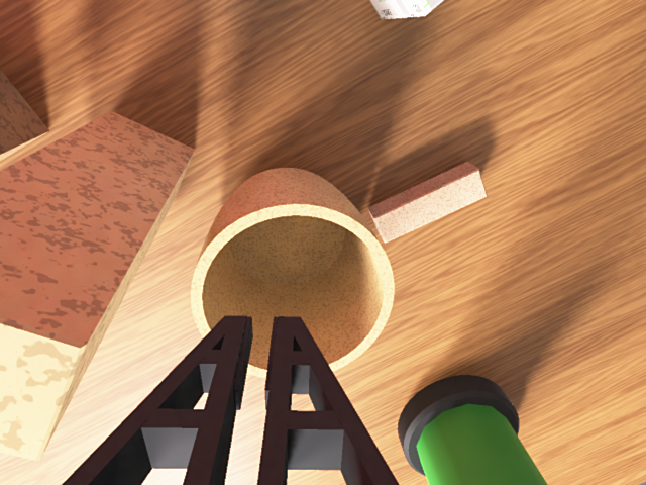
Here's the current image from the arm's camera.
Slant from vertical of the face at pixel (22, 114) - 0°
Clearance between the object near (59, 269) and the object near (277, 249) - 0.021 m
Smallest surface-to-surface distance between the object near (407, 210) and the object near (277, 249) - 0.009 m
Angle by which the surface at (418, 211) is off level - 0°
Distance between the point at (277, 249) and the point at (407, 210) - 0.080 m
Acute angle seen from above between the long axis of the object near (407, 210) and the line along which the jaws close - 26°
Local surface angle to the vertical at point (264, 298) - 7°
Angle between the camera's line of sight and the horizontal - 65°
